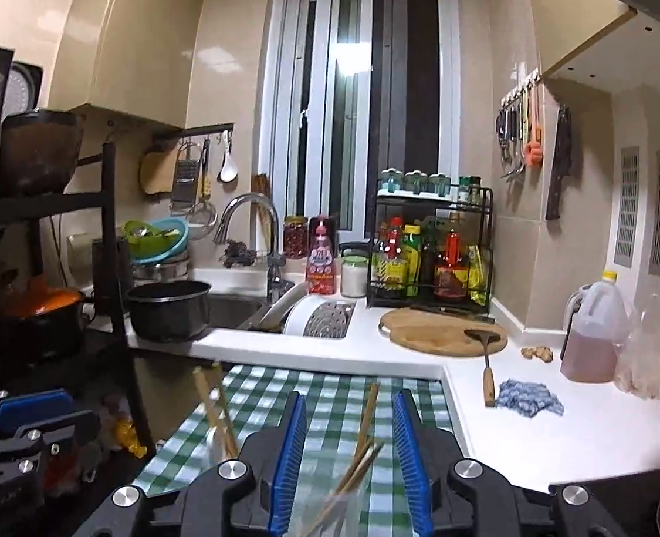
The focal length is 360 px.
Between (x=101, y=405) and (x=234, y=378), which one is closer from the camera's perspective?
(x=234, y=378)

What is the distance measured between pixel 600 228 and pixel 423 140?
0.760m

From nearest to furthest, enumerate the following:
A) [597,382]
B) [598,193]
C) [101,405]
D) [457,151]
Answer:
[597,382] < [598,193] < [101,405] < [457,151]

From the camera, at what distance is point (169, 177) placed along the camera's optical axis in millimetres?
1352

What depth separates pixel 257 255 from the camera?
120.9 centimetres

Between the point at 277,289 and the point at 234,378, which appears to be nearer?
the point at 234,378

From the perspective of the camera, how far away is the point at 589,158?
0.693m

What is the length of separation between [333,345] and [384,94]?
99.6 cm

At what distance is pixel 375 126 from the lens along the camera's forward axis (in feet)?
4.326

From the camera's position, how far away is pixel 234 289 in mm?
1360

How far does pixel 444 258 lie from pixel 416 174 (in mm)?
287

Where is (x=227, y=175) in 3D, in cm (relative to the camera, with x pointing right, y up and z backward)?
(-38.9, 36.2, -131.4)

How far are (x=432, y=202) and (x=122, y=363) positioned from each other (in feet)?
3.434

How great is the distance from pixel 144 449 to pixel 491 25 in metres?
1.871

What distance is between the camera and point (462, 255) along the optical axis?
1.116 meters

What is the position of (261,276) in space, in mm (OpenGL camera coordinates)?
(-260, -27, -1365)

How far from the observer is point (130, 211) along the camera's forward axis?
4.347 feet

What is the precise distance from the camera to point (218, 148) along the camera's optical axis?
1.318m

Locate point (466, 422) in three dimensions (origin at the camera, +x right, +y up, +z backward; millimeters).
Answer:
(219, -242, -508)

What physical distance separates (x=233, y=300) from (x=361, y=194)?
2.021 ft

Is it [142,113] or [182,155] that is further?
[182,155]

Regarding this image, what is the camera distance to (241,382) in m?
0.737

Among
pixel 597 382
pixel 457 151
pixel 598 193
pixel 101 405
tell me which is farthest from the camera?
pixel 457 151
